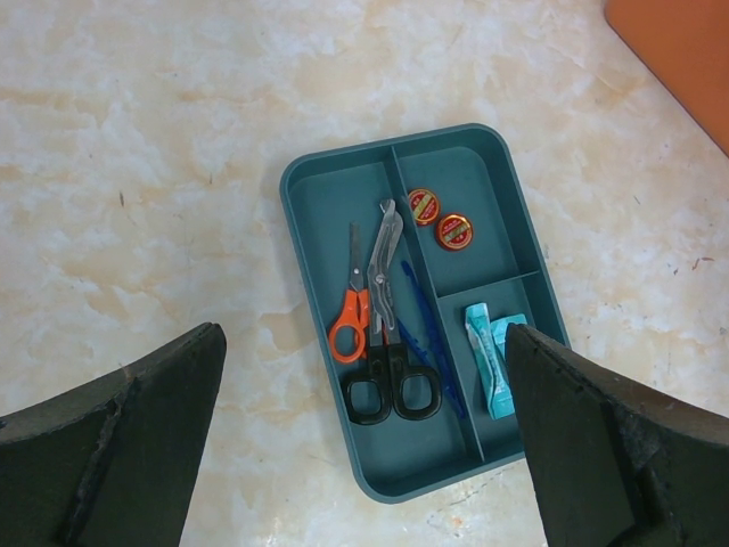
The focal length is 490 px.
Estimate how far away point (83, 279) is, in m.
0.297
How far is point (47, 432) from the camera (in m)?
0.070
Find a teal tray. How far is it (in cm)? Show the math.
Location: (412, 456)
Endpoints: (390, 140), (478, 473)
Span in pixels = √((478 − 390)² + (473 − 140)²) = 344 px
True span ≈ 21.6 cm
Distance from the camera = focal length × true span ÷ span in pixels = 490 × 21.6 ÷ 344 = 30.8 cm
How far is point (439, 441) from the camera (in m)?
0.317
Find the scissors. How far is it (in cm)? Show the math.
Location: (352, 319)
Endpoints: (346, 363), (355, 223)
Span in pixels = √((355 − 346)² + (363 − 223)²) = 140 px
True span ≈ 9.2 cm
Distance from the camera = focal length × true span ÷ span in pixels = 490 × 9.2 ÷ 140 = 32.2 cm
